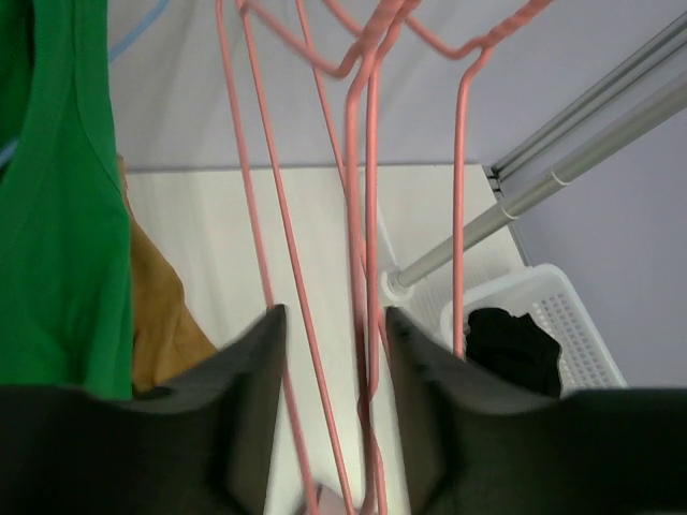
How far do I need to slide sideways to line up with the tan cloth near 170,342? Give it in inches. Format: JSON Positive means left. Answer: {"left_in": 7}
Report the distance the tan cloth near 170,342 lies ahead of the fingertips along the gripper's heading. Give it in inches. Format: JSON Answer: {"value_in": 5}
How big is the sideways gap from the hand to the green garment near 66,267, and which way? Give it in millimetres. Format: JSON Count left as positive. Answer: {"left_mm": 171}
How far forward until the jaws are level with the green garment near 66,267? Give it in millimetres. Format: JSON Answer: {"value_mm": 80}
